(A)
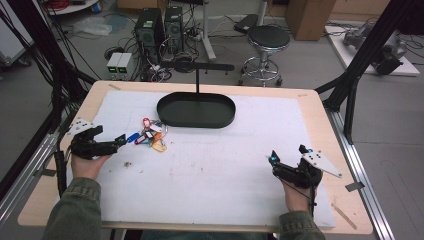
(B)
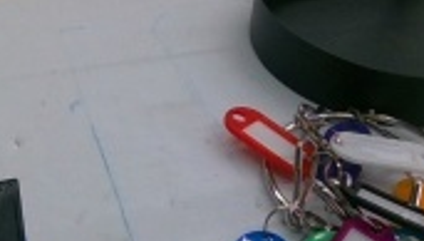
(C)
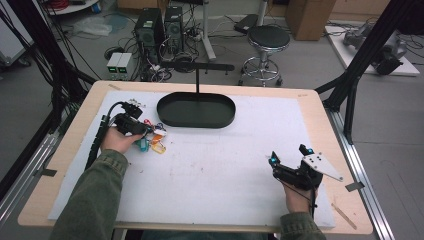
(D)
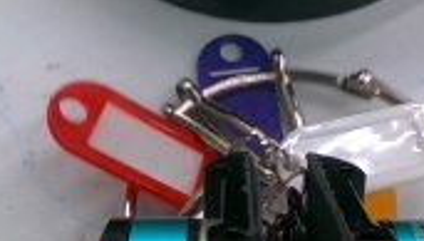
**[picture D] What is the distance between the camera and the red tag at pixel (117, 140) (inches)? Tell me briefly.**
About 5.7 inches from the camera.

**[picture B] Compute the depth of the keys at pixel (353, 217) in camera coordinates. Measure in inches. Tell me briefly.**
Depth: 7.6 inches.

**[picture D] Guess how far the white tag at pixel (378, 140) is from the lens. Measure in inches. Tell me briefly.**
Estimated at 4.8 inches.

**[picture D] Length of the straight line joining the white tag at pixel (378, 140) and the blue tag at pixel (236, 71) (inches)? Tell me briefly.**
Best guess: 2.1 inches.

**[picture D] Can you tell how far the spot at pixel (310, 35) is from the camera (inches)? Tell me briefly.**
6.6 inches from the camera.

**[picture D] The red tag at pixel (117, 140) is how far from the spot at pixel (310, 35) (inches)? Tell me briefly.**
2.6 inches or so.

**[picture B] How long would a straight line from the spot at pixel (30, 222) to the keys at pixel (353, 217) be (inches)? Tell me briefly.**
The distance is about 4.8 inches.

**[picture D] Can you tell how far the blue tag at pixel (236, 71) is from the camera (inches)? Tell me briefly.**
6.4 inches.

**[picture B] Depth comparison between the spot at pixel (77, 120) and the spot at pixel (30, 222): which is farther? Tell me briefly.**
The spot at pixel (77, 120) is more distant.

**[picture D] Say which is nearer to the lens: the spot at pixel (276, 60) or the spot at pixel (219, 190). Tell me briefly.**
The spot at pixel (219, 190), by the look of it.

